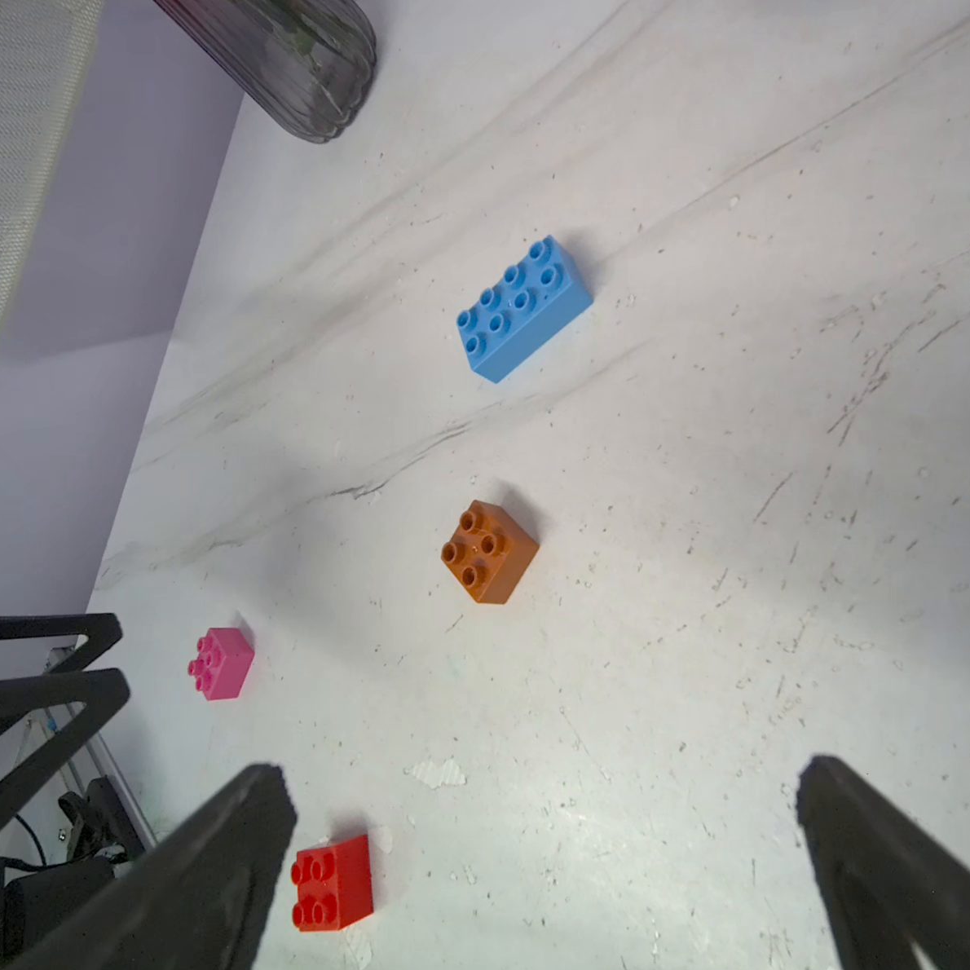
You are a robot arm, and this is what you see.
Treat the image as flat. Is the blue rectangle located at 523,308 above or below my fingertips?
Above.
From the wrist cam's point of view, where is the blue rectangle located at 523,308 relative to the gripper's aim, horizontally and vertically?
Left 0.7 centimeters and up 4.0 centimeters.
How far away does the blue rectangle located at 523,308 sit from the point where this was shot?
25.2 centimeters.
